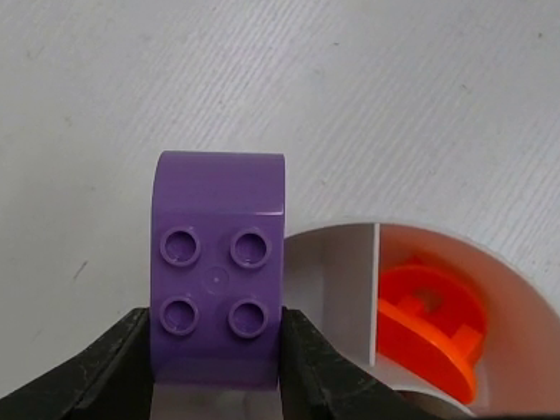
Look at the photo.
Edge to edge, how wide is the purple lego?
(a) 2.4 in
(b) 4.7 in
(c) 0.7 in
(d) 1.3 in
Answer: d
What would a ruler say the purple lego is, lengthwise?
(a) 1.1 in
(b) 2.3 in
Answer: b
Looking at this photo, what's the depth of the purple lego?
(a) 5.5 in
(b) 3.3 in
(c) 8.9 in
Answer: a
